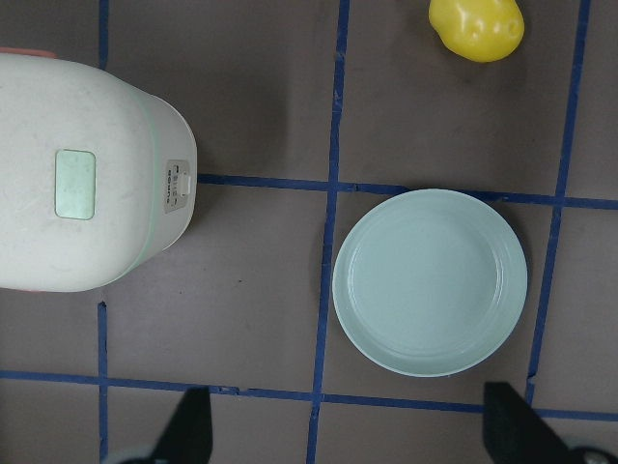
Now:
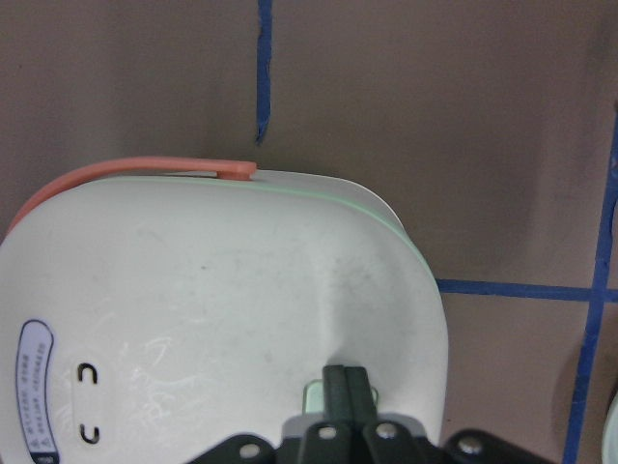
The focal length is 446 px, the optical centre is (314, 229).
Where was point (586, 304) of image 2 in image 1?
[326, 192]
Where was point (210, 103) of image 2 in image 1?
[66, 46]
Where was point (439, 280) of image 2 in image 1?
[228, 176]
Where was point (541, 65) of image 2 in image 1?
[286, 29]
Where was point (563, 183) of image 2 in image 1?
[305, 108]
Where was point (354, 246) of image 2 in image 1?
[82, 78]
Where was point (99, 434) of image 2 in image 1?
out of view
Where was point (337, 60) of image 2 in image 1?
[154, 19]
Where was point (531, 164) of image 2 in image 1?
[284, 95]
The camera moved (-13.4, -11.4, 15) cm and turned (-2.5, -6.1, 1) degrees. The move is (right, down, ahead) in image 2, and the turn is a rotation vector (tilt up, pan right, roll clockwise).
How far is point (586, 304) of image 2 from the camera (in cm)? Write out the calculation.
Match in image 1: (326, 192)
Lens distortion: small
Corrected for the turn = (326, 192) rotated by (2.5, 6.1, -1) degrees = (373, 171)
Shift in x = 373 - 586 = -213 px
Pixels from centre = 373 - 314 = 59 px
Depth = (focal length * move right - pixels from centre * move ahead) / shift = (446 * (-13.4) - 59 * 15) / (-213) = (-5976.4 - 885) / (-213) = -6861.4 / (-213) = 32.2 cm
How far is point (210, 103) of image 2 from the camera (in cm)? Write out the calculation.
Match in image 1: (66, 46)
Lens distortion: small
Corrected for the turn = (66, 46) rotated by (2.5, 6.1, -1) degrees = (118, 37)
Shift in x = 118 - 210 = -92 px
Pixels from centre = 118 - 314 = -196 px
Depth = (focal length * move right - pixels from centre * move ahead) / shift = (446 * (-13.4) - (-196) * 15) / (-92) = (-5976.4 - (-2940)) / (-92) = -3036.4 / (-92) = 33.0 cm
